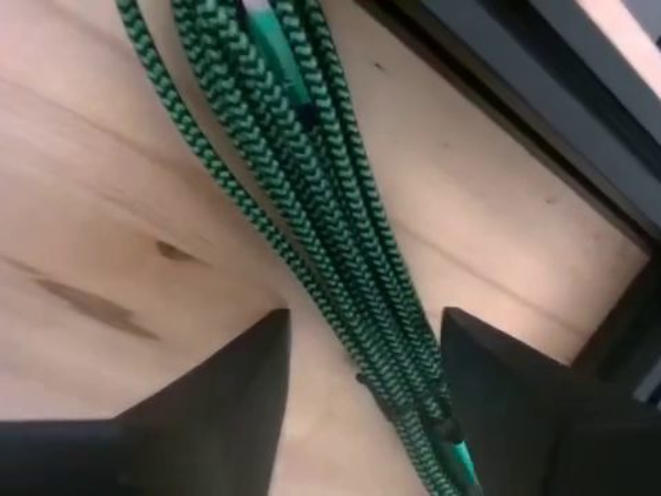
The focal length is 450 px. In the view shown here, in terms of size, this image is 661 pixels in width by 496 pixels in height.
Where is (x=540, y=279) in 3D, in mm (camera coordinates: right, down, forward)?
(64, 9, 136)

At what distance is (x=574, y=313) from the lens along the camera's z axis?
0.477 ft

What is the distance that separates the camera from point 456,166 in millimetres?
116

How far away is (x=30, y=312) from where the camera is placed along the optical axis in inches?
3.75

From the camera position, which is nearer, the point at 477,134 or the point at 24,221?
the point at 24,221

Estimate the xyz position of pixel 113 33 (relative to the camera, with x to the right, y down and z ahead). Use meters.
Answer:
(-0.041, -0.041, 0.084)

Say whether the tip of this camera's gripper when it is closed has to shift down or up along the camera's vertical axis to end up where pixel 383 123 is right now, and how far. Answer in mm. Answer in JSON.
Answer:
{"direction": "up", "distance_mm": 49}

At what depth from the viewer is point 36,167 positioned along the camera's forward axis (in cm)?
8.7

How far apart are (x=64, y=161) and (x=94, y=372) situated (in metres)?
0.049

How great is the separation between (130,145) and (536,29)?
0.086 meters

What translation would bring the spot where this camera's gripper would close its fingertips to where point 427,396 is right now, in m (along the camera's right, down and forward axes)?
(0.017, 0.021, 0.013)

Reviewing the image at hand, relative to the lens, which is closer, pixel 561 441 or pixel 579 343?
pixel 561 441

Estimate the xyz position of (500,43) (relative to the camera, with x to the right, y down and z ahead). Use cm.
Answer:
(3.4, -4.1, 9.0)

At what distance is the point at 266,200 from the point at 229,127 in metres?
0.018

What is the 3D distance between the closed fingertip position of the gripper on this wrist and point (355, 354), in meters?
0.010

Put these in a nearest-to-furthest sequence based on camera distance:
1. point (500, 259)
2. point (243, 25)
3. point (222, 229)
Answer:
point (243, 25) < point (222, 229) < point (500, 259)

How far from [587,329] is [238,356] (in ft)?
0.411

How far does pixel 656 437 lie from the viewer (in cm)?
4.7

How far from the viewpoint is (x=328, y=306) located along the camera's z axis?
4.21 inches

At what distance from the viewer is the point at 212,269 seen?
0.105 metres

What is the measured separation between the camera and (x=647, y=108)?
10.3cm

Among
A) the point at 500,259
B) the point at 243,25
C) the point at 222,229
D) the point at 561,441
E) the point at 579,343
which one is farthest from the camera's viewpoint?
the point at 579,343

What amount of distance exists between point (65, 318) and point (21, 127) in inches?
1.62

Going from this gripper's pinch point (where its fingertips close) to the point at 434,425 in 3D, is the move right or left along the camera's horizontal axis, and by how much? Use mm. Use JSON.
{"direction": "right", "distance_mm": 20}

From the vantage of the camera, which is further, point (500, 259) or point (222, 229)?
point (500, 259)

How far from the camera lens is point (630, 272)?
0.147 m

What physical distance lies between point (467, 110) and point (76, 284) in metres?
0.100
